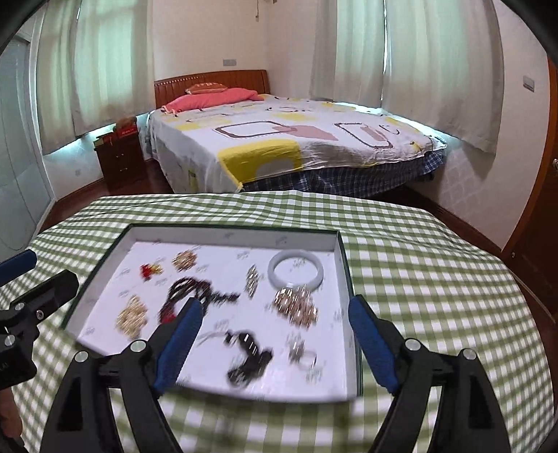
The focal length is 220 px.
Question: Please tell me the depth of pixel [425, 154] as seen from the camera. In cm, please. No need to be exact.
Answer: 99 centimeters

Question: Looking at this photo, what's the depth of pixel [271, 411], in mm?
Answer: 141 millimeters

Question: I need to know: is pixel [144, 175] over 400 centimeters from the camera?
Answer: No

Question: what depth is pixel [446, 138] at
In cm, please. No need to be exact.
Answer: 107 centimeters

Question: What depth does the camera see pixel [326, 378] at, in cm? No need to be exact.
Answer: 16 centimeters

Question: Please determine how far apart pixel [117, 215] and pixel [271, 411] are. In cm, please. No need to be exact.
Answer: 46 centimeters

